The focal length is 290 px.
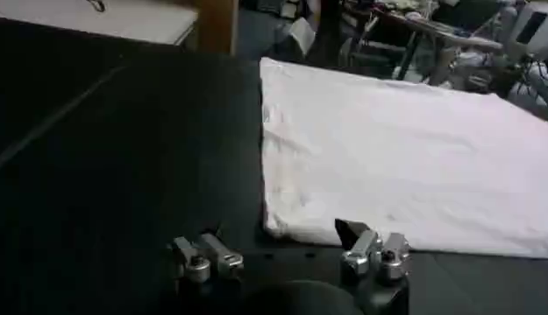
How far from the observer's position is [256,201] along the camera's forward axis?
290 mm

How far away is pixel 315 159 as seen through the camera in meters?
0.358

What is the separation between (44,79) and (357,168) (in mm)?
489

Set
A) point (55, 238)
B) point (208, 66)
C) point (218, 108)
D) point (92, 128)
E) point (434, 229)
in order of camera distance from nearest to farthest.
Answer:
point (55, 238) < point (434, 229) < point (92, 128) < point (218, 108) < point (208, 66)

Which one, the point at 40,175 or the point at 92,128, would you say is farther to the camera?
the point at 92,128

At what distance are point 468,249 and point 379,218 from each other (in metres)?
0.081

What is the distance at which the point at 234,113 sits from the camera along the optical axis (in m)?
0.444

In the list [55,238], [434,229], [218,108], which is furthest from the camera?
[218,108]

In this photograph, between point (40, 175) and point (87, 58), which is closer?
point (40, 175)

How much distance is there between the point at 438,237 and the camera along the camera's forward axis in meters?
0.273

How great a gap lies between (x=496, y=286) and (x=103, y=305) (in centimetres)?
30.1

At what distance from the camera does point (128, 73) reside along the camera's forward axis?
0.514m

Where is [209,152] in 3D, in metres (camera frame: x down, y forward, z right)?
(-0.006, 0.350, -0.078)

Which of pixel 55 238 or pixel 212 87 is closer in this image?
pixel 55 238

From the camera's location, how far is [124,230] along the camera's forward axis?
0.240 m

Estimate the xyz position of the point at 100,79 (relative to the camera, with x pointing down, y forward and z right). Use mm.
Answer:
(-132, 478, -292)

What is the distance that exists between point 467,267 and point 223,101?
0.385 metres

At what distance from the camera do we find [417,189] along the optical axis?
1.103 ft

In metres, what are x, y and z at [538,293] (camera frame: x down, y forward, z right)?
(0.113, 0.242, 0.219)

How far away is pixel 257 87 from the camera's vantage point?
1.767 ft

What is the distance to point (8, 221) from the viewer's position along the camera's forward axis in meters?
0.228

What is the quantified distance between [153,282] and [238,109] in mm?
301

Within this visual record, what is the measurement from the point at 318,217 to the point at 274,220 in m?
0.042
